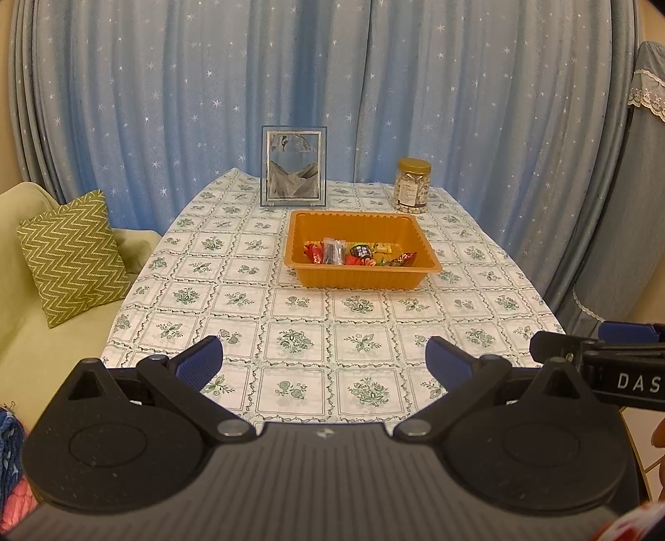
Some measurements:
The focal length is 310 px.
### Does the orange plastic tray @ <402, 229> come in narrower than 0.1 m? Reply YES or NO.
NO.

### Looking through the camera, how would the gold lid @ <407, 164> have to move, left/right, up/down and forward/back, to end up at the orange plastic tray @ <402, 229>? Answer in m. Round it.
0.05 m to the left, 0.20 m down, 0.11 m back.

